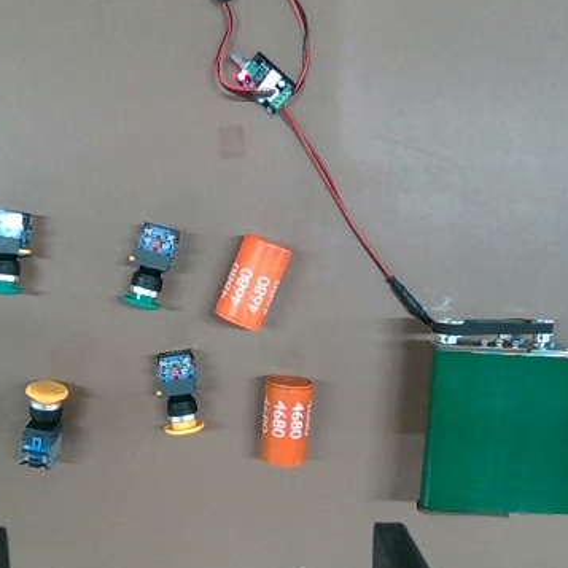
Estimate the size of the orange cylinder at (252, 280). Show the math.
Actual size ≈ 8.0 cm
Edges: (236, 323), (269, 241)
Apparent size = √((269 − 236)² + (323 − 241)²) = 88 px
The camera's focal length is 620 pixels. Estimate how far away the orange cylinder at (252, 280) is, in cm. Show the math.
Distance = focal length × actual size ÷ apparent size = 620 × 8.0 ÷ 88 = 56.4 cm
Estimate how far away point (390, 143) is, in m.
0.585
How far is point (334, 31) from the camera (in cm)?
57.0
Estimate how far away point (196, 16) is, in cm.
56.6
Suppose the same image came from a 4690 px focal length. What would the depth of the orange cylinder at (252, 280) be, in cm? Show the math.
Distance = focal length × actual size ÷ apparent size = 4690 × 8.0 ÷ 88 = 426.4 cm
